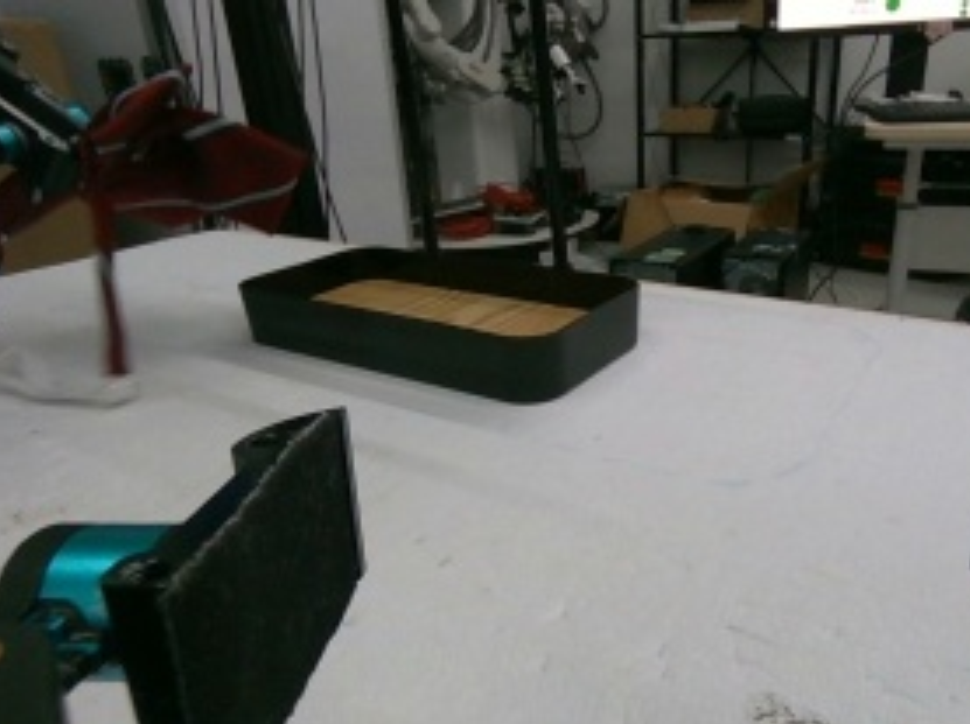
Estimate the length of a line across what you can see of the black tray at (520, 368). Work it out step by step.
Real size ≈ 19.8 cm
Opposite edges: (244, 302), (631, 345)
Apparent size = √((631 − 244)² + (345 − 302)²) = 389 px
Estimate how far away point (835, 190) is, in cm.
269.1
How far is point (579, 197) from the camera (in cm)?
289.4
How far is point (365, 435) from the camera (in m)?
0.298
